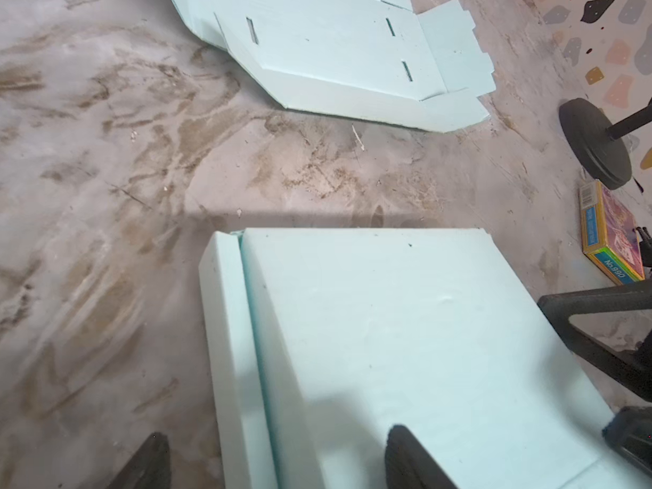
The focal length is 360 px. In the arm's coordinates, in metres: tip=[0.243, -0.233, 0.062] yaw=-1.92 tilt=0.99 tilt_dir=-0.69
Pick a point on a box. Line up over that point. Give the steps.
Box: at (608, 221)
Spot straight below the gripper: (254, 454)
Offset right in the image ~ 0.375 m
Offset up in the image ~ 0.173 m
Image right, in the arm's axes = (cos(yaw), sin(yaw)) = (cos(-1.92), sin(-1.92)) = (-0.342, -0.940)
Image up, in the arm's axes = (-sin(yaw), cos(yaw)) = (0.940, -0.342)
Move = offset right * image right + offset up * image up = 0.375 * (-0.342, -0.940) + 0.173 * (0.940, -0.342) = (0.034, -0.412) m
Goal = tip + move = (0.243, -0.233) + (0.034, -0.412) = (0.277, -0.645) m
Length of the move = sqrt(0.034**2 + (-0.412)**2) = 0.413 m
Lined up already (within 0.02 m)? 0.413 >= 0.02, so no
